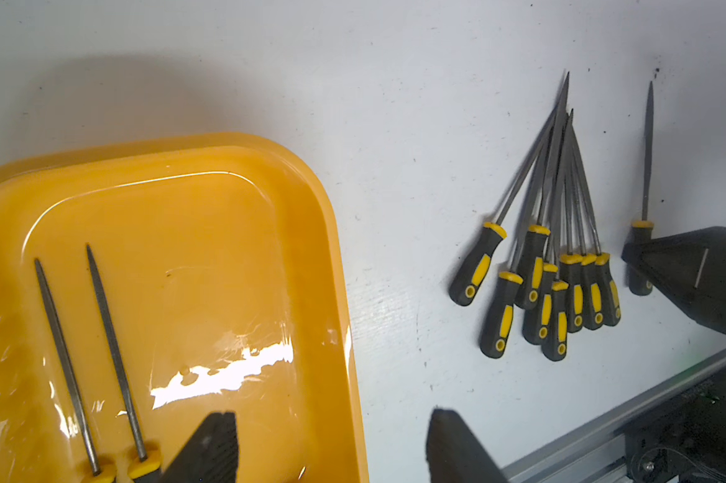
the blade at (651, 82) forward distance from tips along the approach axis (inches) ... 12.3
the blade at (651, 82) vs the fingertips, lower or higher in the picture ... higher
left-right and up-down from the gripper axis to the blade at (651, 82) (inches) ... 11.1 right; 0.2 up
